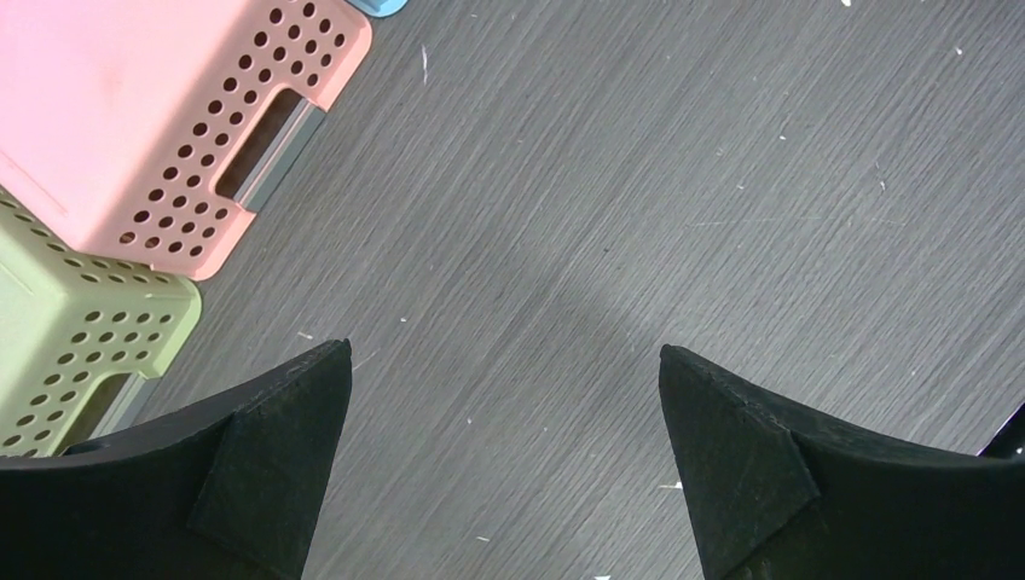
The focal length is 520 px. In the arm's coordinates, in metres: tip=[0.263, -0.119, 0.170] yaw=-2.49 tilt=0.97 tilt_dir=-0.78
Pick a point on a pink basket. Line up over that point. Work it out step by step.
Pink basket: pixel (148, 83)
Going straight down, the gripper lands at: (563, 346)
Error right in the image ≈ -0.199 m
Error up in the image ≈ 0.134 m
Image right, in the arm's axes = (cos(yaw), sin(yaw)) = (cos(-2.49), sin(-2.49)) = (-0.795, -0.606)
Image up, in the arm's axes = (-sin(yaw), cos(yaw)) = (0.606, -0.795)
Move = error right × image right + error up × image up = -0.199 × (-0.795, -0.606) + 0.134 × (0.606, -0.795) = (0.239, 0.014) m
Goal = tip + move = (0.263, -0.119) + (0.239, 0.014) = (0.502, -0.105) m
Length of the move = √(0.239² + 0.014²) = 0.239 m
Lined up already (within 0.02 m)? 0.239 ≥ 0.02, so no
